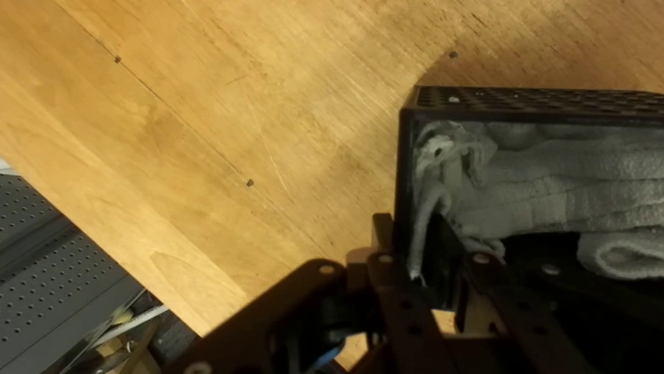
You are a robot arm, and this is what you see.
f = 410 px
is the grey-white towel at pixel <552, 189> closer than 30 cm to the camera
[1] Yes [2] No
[1]
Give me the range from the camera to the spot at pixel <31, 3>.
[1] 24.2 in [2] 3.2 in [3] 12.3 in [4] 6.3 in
[3]
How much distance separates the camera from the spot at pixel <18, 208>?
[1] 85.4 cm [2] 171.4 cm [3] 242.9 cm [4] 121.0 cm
[1]
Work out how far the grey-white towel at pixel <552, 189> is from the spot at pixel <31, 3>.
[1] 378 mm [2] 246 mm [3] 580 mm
[1]
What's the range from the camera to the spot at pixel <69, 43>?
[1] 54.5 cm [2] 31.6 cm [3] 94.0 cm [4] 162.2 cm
[2]
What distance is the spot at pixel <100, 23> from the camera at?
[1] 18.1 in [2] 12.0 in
[2]
